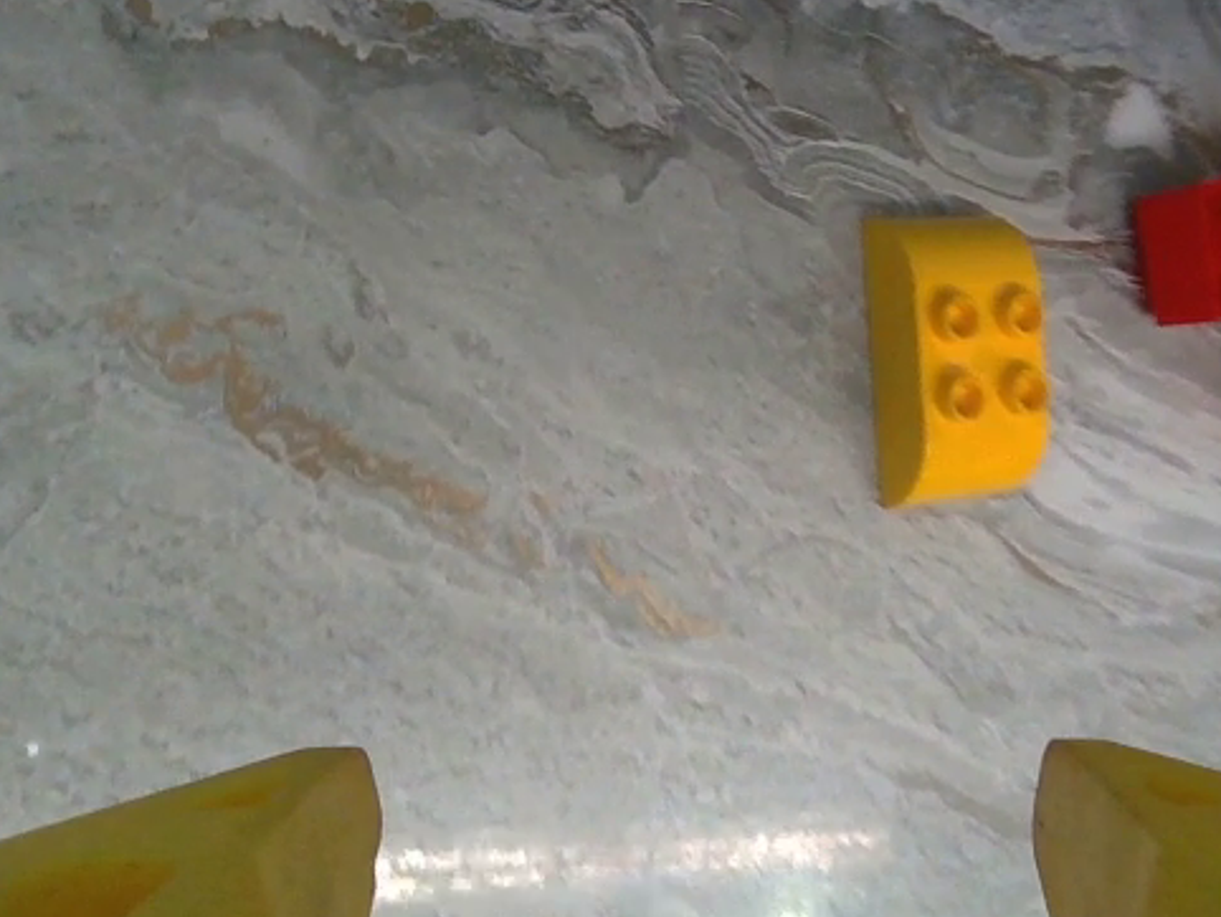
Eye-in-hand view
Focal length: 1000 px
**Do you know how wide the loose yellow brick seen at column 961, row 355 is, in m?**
About 0.036m.

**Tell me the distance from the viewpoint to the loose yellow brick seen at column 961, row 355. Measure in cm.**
About 20.3cm.

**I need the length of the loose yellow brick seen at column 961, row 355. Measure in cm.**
About 6.0cm.

